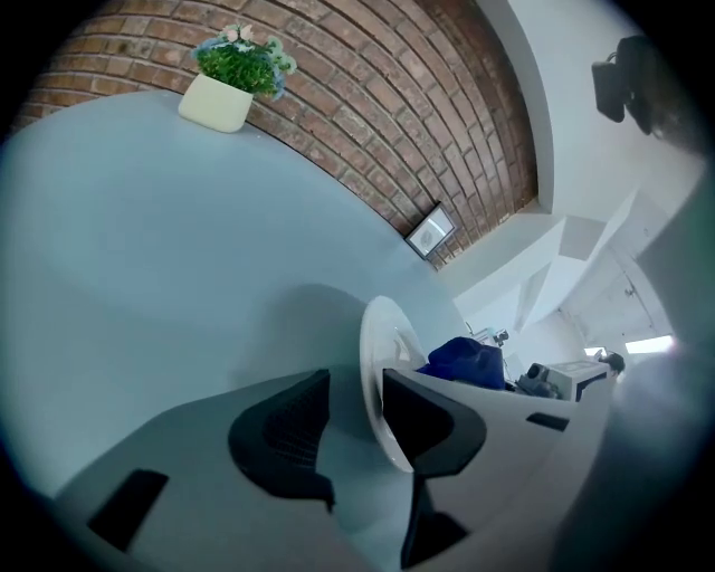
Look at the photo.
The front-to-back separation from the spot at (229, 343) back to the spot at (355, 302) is 11 cm.
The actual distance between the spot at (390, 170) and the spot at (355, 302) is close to 47 cm.
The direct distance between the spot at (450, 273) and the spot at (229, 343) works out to 94 cm.
